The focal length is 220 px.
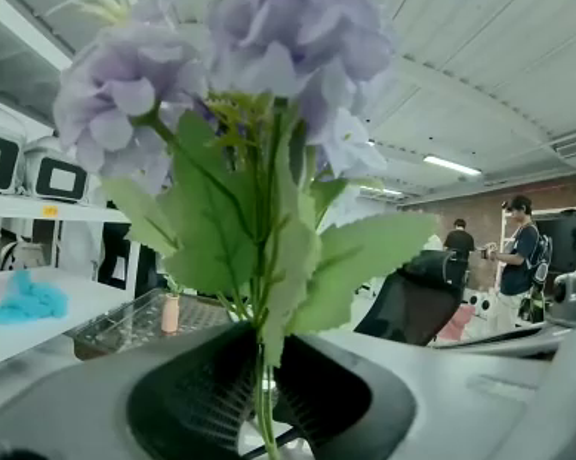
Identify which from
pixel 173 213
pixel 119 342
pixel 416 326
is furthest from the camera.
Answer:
pixel 416 326

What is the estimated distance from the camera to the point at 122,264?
1.258 metres

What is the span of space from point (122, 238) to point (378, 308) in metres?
1.636

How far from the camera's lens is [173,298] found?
68.5 centimetres

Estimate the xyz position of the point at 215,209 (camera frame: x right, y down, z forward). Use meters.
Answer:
(-0.031, -0.009, 0.092)

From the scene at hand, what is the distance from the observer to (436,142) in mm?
3269

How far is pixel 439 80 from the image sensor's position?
1877 mm

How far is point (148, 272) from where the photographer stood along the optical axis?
4.443 ft

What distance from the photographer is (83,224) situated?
104.2 centimetres

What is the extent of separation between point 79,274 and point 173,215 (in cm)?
146.0

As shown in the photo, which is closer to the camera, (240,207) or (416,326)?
(240,207)

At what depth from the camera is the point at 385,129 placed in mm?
3275

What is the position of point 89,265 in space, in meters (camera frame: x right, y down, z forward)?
(-1.182, 0.232, 1.040)

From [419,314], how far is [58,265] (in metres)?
1.926

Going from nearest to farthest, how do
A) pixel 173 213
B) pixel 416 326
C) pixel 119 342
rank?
pixel 173 213
pixel 119 342
pixel 416 326

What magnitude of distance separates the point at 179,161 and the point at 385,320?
3.937 ft

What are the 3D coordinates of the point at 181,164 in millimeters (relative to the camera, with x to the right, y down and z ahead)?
(-44, -27, 85)

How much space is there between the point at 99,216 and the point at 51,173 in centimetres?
25.9

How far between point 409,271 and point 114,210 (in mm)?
1382

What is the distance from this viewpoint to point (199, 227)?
93 mm

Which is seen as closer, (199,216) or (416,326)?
(199,216)

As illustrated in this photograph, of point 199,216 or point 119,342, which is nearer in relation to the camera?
point 199,216

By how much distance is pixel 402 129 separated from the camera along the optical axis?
10.382 ft
